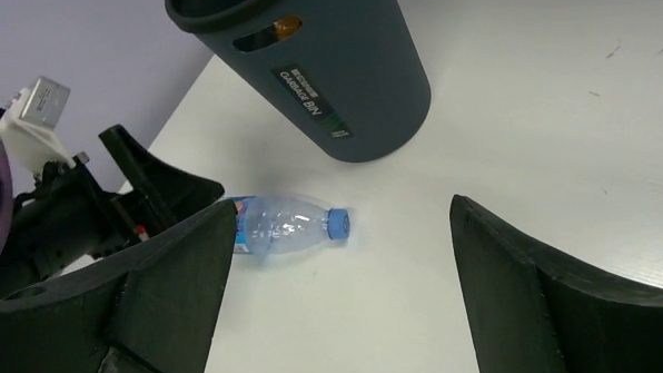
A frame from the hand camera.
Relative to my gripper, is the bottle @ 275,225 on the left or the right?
Left, that's it.
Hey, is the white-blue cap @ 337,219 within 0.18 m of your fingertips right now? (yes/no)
no
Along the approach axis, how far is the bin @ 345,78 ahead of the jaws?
Approximately 0.225 m.
